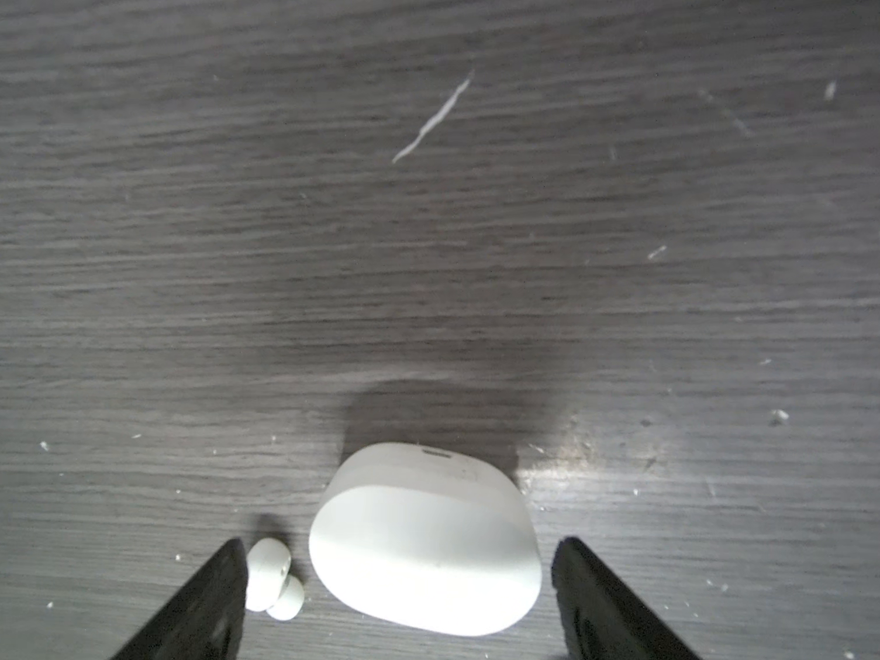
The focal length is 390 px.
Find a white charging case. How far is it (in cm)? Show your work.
Location: (423, 545)
Edges: (317, 514), (539, 563)
Size in the image = sqrt((539 - 317)**2 + (563 - 514)**2) = 227 px
True size ~ 5.7 cm
Depth = focal length * true size / size in the image = 390 * 5.7 / 227 = 9.8 cm
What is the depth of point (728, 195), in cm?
9.0
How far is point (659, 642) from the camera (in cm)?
6.3
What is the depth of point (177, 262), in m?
0.111
